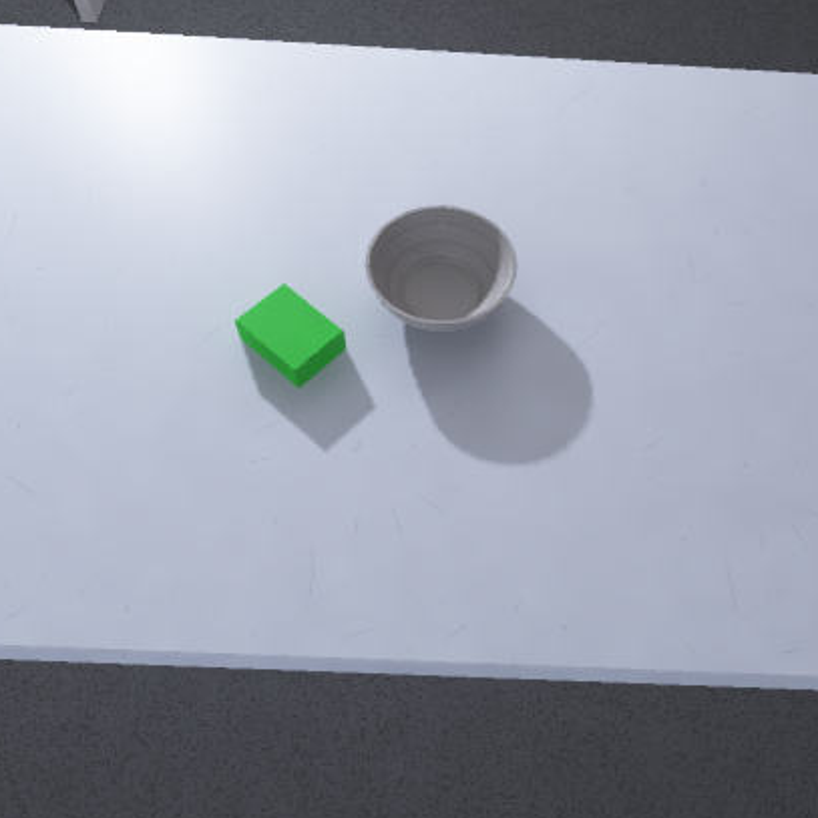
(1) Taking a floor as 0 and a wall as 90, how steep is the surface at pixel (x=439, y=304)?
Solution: 0°.
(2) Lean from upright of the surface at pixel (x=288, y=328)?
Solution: 90°.
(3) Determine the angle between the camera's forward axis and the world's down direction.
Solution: 30°.
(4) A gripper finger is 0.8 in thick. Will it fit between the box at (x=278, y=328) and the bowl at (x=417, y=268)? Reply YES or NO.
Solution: YES.
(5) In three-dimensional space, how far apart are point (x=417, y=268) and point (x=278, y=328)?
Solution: 4.9 in.
